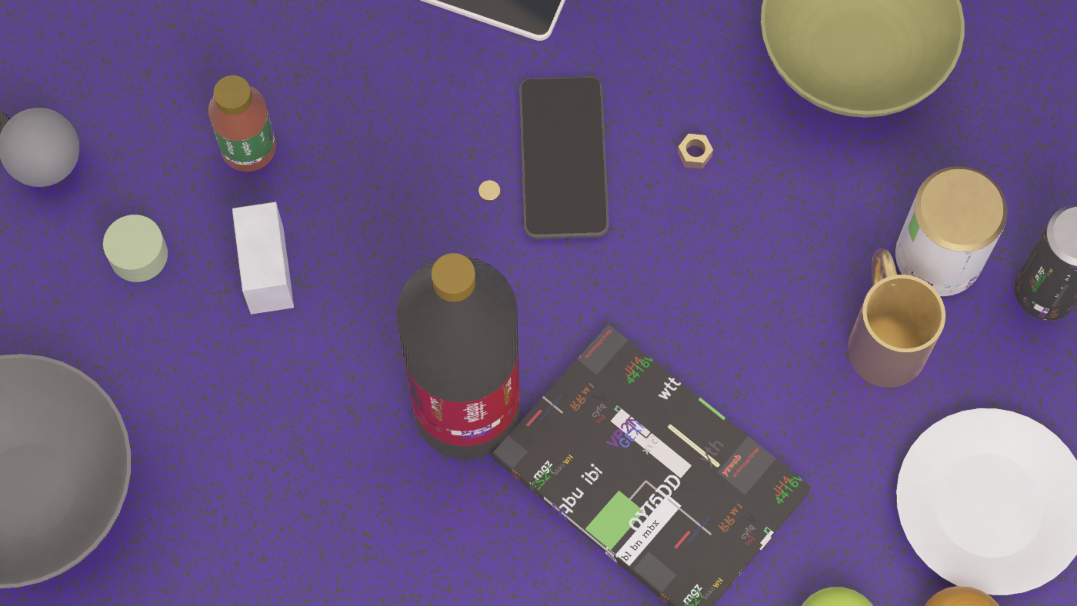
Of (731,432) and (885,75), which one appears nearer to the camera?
(731,432)

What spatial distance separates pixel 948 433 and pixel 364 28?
0.616m

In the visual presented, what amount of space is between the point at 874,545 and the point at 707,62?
17.71 inches

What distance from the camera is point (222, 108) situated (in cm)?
179.0

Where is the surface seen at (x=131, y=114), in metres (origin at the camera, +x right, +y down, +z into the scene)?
(-0.353, -0.164, 1.901)

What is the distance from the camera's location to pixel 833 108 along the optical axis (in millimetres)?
1842

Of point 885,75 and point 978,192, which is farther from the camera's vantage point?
point 885,75

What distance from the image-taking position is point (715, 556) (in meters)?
1.748

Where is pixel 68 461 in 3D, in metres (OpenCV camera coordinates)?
(-0.383, 0.129, 1.789)

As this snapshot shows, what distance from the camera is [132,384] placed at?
181.6 cm

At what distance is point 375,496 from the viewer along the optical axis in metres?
1.783

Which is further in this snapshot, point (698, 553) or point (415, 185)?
point (415, 185)

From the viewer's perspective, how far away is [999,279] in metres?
1.849

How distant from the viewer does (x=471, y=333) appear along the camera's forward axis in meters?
1.555

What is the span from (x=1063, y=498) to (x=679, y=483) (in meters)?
0.310

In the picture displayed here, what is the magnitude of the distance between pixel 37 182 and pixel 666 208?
531mm

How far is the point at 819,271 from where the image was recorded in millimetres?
1851

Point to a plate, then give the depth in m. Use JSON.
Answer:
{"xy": [990, 501], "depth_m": 1.778}

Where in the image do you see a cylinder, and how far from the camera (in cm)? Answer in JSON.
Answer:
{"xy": [135, 248], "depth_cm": 182.7}
